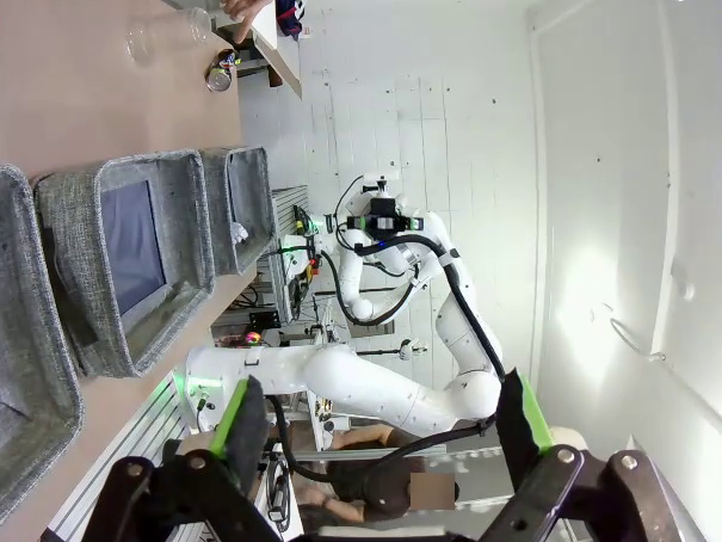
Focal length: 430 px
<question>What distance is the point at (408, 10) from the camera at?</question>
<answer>Somewhere near 3.05 meters.</answer>
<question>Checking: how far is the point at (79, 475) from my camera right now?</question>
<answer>Somewhere near 0.36 meters.</answer>
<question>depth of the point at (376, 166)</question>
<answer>That's 3.43 meters.</answer>
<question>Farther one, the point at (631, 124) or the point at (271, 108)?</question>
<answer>The point at (271, 108) is more distant.</answer>
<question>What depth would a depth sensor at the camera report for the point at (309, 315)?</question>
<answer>About 2.46 meters from the camera.</answer>
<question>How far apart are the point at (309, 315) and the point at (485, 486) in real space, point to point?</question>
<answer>I get 2.22 meters.</answer>
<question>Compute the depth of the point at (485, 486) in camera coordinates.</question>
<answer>The point at (485, 486) sits about 3.26 meters away.</answer>
